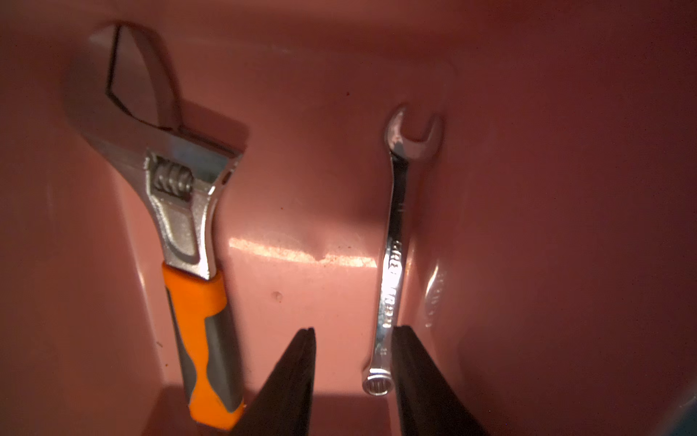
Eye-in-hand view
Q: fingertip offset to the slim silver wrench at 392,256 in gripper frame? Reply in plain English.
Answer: 0.017 meters right, 0.019 meters up and 0.033 meters forward.
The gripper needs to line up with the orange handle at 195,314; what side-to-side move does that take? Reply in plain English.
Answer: Maybe 0.071 meters left.
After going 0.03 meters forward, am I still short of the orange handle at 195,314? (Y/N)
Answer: N
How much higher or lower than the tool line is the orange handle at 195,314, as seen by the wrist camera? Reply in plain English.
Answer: Target offset 0.004 meters up.
